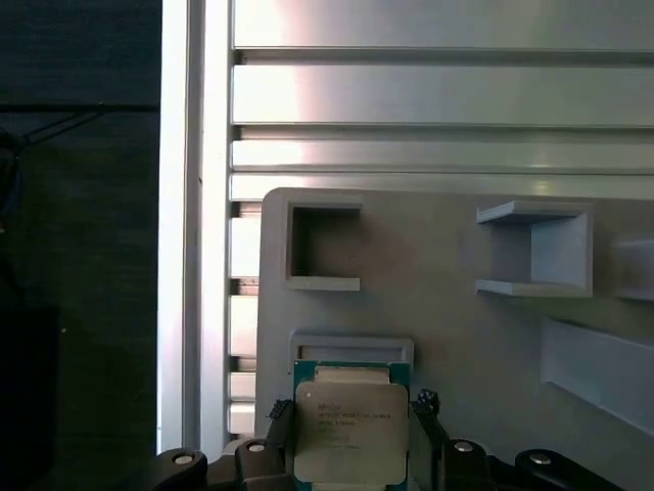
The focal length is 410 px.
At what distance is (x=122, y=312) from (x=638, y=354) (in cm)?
111.2

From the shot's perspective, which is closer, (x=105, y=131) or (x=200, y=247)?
(x=200, y=247)

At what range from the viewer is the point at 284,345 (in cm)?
20.1

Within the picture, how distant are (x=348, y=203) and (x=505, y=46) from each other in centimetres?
12.9

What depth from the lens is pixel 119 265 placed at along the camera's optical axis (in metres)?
1.048

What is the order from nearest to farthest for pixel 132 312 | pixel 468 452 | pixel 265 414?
pixel 468 452
pixel 265 414
pixel 132 312

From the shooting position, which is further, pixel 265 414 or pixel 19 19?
pixel 19 19

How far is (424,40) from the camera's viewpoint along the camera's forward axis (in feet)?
0.686

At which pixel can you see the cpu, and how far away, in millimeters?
(351,429), 153 millimeters

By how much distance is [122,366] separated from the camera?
40.88 inches

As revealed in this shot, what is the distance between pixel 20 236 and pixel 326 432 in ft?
3.970

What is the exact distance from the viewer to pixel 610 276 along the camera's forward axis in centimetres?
20.1

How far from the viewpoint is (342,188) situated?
21.0 centimetres

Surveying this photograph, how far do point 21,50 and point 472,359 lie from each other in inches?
54.73

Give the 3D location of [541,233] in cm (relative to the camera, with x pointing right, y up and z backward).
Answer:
(10.2, 0.8, -19.1)

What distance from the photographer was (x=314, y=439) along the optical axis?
0.504 ft

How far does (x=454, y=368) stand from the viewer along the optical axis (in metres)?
0.201

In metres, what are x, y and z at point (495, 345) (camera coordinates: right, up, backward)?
(0.084, -0.047, -0.201)
